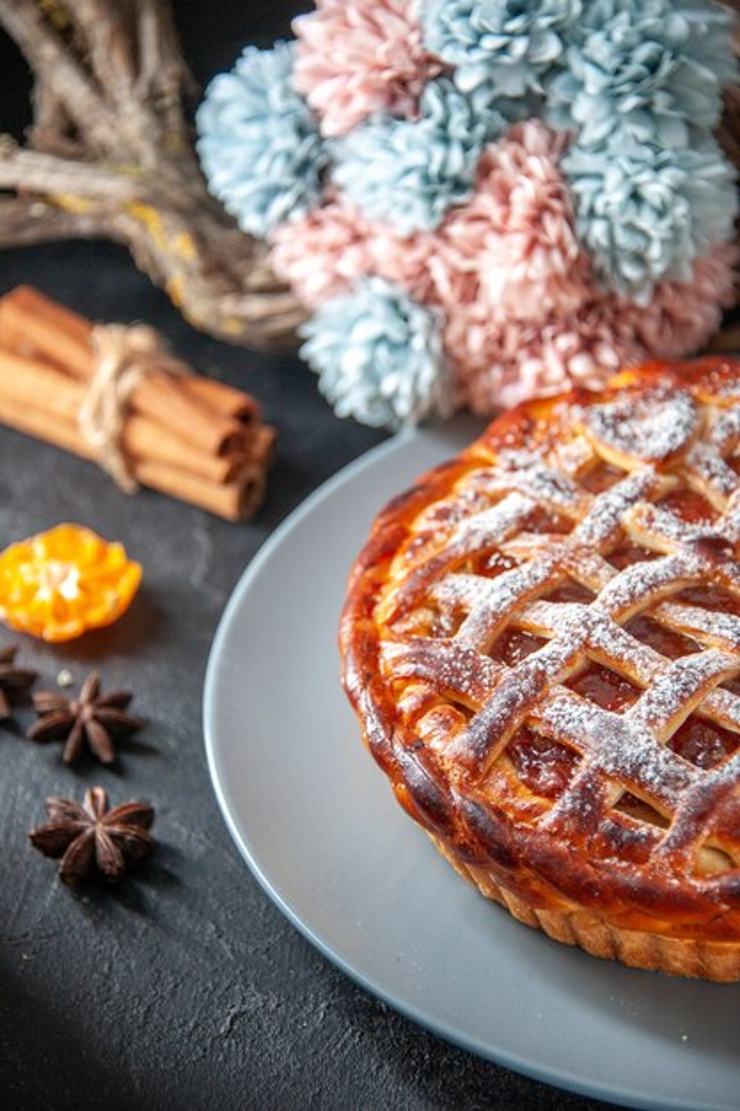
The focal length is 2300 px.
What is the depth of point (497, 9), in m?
0.595
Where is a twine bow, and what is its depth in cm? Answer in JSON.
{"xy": [118, 391], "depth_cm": 69.1}
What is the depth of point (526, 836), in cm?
51.5
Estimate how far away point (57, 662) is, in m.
0.651
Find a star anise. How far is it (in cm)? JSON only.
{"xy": [94, 836], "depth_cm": 58.9}
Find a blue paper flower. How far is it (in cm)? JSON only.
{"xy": [261, 141], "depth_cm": 64.8}
